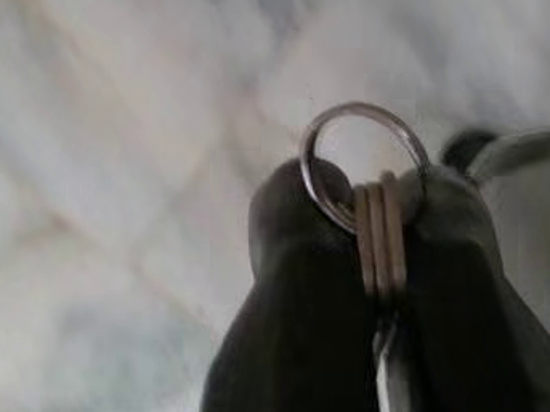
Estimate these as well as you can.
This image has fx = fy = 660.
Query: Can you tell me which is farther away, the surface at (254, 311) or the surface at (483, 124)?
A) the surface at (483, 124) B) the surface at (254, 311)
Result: A
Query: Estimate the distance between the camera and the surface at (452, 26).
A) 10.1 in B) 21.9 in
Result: B
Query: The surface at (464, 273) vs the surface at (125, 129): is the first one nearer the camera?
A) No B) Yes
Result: B
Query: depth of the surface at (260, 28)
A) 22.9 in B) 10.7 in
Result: A
